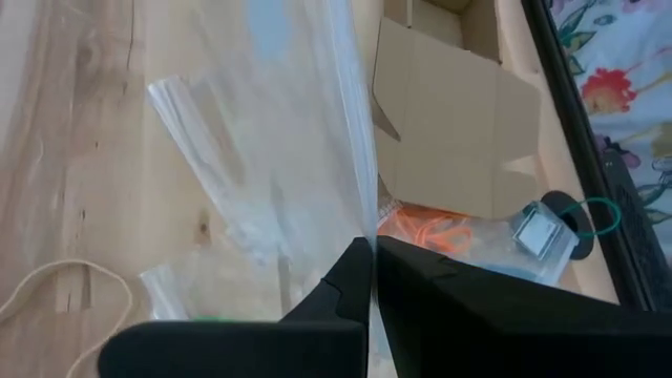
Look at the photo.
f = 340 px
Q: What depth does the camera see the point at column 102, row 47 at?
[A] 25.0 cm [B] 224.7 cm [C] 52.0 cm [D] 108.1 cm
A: A
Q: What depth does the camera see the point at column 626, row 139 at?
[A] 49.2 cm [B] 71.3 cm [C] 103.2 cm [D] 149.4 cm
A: C
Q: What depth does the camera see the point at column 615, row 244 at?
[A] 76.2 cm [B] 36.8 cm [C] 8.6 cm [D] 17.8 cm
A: B
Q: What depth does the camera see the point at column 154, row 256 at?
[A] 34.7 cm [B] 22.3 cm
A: B
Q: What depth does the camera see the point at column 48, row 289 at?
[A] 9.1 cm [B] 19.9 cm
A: B
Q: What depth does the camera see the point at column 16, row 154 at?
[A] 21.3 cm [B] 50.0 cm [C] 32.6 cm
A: A
